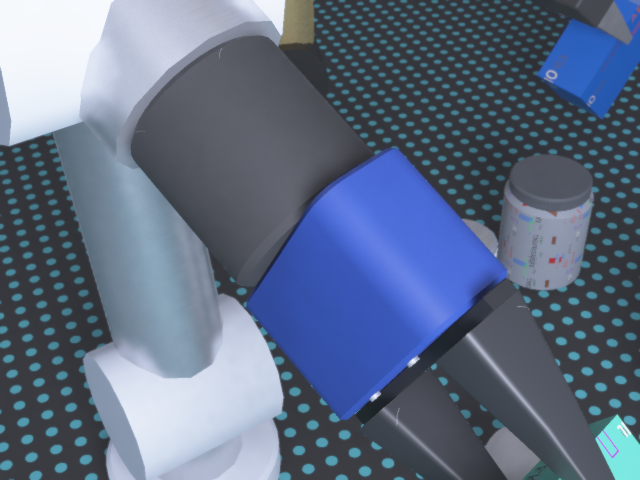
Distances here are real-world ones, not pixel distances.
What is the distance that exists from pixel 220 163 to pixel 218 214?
0.062ft

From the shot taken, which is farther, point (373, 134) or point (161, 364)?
point (373, 134)

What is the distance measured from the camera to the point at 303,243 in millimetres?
351

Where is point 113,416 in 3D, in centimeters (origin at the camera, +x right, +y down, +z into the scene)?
(-15.8, 13.5, 74.7)

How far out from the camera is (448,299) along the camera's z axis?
0.328 m

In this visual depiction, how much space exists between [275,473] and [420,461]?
449 millimetres

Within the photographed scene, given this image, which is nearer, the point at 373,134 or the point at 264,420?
the point at 264,420

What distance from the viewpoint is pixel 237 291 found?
3.344ft

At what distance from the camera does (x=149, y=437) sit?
707 millimetres

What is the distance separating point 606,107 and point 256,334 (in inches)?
25.32

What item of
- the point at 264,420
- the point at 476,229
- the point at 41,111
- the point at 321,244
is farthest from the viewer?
the point at 476,229

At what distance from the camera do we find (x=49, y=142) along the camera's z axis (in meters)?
1.250

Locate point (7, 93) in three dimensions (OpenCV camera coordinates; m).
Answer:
(-0.113, -0.053, 0.355)

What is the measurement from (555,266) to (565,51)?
0.300 m

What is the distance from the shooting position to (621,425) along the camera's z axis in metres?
0.363

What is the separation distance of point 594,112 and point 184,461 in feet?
2.284

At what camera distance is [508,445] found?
2.499 feet

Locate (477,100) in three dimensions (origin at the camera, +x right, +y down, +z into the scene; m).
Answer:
(0.210, -0.186, 1.304)

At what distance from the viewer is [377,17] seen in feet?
4.926

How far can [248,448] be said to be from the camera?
0.814 metres

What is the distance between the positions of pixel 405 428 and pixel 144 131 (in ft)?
0.497

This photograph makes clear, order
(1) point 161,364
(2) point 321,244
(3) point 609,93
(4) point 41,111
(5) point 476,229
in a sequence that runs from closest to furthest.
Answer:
(2) point 321,244 < (4) point 41,111 < (1) point 161,364 < (5) point 476,229 < (3) point 609,93
